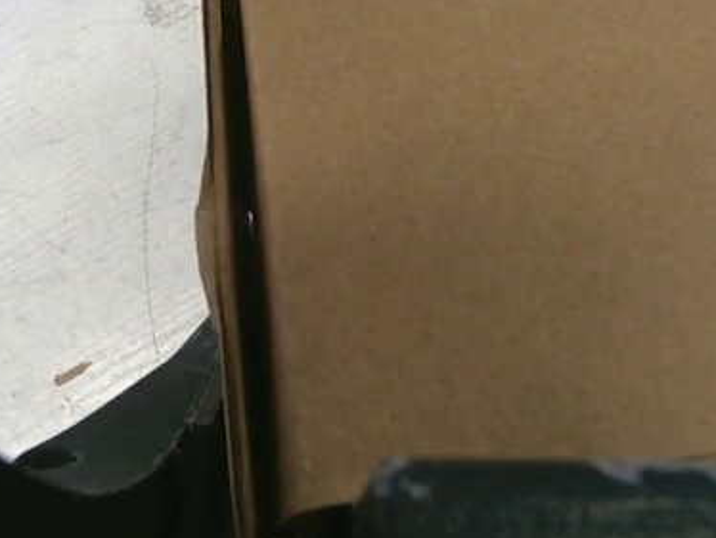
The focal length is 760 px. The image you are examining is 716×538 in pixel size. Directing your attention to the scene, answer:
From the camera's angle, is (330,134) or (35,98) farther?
(35,98)

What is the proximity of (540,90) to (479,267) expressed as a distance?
0.019 meters

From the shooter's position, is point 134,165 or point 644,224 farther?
point 134,165

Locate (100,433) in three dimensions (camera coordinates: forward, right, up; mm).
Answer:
(81, -28, -18)

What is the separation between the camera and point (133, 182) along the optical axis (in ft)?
0.811

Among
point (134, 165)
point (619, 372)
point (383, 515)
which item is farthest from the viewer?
point (134, 165)

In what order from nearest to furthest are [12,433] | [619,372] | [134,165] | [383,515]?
1. [383,515]
2. [619,372]
3. [12,433]
4. [134,165]

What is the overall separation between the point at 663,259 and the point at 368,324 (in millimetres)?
25

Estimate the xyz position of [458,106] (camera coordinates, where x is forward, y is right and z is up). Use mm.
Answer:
(69, 9, 15)

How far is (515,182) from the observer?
0.219ft

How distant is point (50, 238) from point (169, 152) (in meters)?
0.048

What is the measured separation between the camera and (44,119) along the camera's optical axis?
0.811ft

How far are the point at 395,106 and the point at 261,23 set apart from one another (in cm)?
1.6

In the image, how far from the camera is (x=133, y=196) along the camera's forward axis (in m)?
0.246

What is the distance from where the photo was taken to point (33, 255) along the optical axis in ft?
0.783

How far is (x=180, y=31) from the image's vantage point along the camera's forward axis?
259 mm

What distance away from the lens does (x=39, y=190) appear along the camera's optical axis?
243 millimetres

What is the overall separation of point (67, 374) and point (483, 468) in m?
0.223

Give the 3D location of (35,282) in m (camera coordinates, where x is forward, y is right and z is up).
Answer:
(0.237, -0.105, -0.004)

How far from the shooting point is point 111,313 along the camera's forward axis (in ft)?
0.783

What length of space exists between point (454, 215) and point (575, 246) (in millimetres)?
10

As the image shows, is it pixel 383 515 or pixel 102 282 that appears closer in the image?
pixel 383 515

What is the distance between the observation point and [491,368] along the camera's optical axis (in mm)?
62
